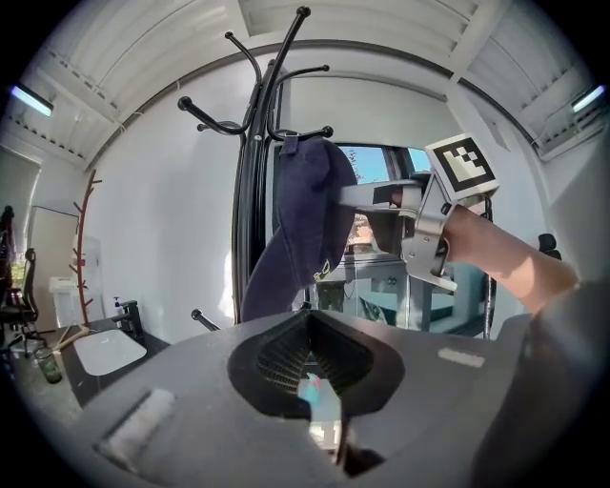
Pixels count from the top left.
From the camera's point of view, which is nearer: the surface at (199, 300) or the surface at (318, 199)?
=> surface at (318, 199)
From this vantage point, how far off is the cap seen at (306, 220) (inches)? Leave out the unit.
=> 5.5
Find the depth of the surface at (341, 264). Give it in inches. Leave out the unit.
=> 26.9
